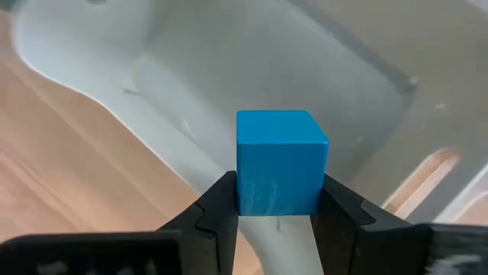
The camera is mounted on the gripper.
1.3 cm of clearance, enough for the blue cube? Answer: No.
